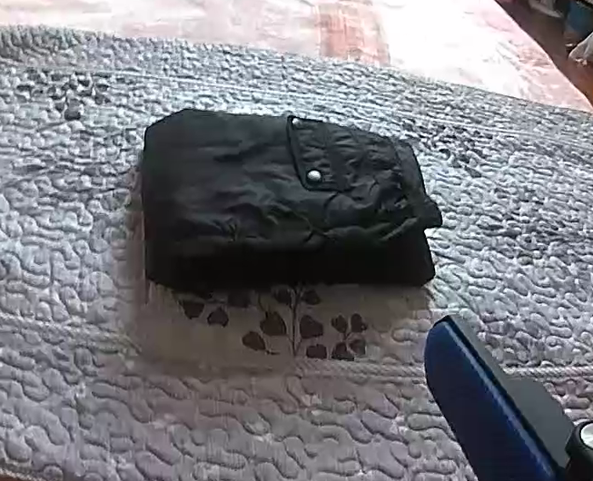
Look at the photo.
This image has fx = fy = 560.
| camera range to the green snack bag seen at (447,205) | no green snack bag in view |
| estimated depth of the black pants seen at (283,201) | 22.9 in |
